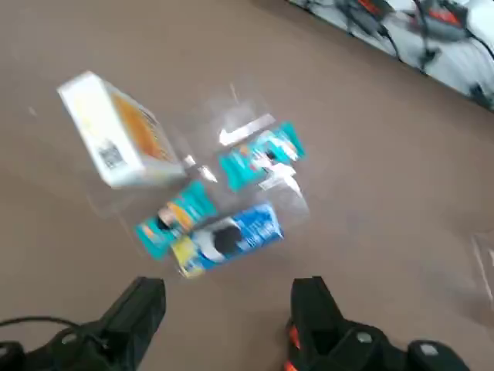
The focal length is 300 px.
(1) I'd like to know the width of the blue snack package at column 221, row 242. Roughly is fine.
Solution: around 0.07 m
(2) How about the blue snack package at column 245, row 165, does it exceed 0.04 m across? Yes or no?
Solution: yes
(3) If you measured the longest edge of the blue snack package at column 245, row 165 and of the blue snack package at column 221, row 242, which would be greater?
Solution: the blue snack package at column 221, row 242
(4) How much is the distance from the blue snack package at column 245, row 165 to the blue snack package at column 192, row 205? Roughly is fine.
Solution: around 0.10 m
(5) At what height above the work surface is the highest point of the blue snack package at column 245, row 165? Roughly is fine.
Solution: around 0.13 m
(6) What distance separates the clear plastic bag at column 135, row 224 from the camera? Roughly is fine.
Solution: around 0.58 m
